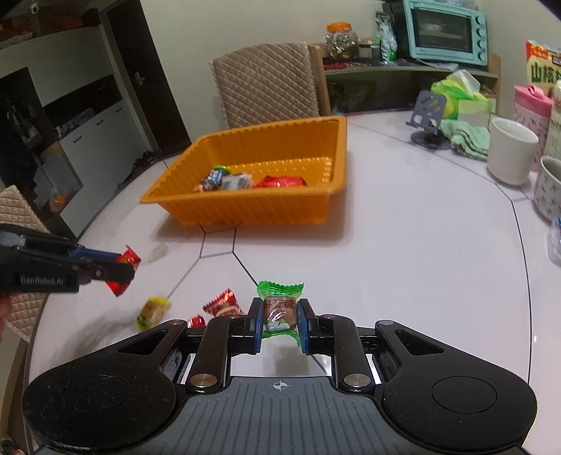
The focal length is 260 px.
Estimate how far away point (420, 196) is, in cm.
31.2
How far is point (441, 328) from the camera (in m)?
0.189
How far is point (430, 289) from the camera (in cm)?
21.9
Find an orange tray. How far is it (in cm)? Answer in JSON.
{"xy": [245, 210], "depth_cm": 31.8}
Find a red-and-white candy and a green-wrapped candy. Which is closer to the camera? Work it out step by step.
Red-and-white candy: at (224, 303), depth: about 24.2 cm
Green-wrapped candy: at (279, 308), depth: about 13.7 cm
Depths: 13.7 < 24.2
Closer: green-wrapped candy
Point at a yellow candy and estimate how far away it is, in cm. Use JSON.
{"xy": [153, 312], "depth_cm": 25.7}
